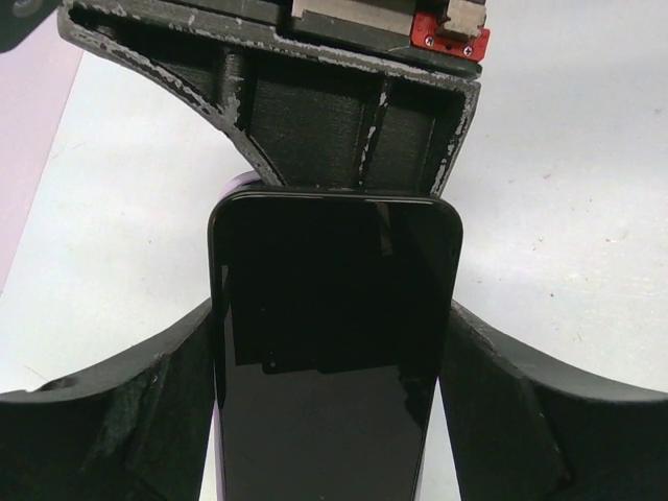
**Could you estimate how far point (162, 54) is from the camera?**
95 millimeters

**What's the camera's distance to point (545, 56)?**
256 millimeters

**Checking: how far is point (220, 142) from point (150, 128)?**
106 millimeters

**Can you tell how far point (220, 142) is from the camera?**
369 millimeters

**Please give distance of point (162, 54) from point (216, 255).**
53 millimeters

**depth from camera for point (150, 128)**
421 millimeters

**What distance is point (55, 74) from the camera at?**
507 millimeters

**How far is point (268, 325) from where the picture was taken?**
124 millimeters

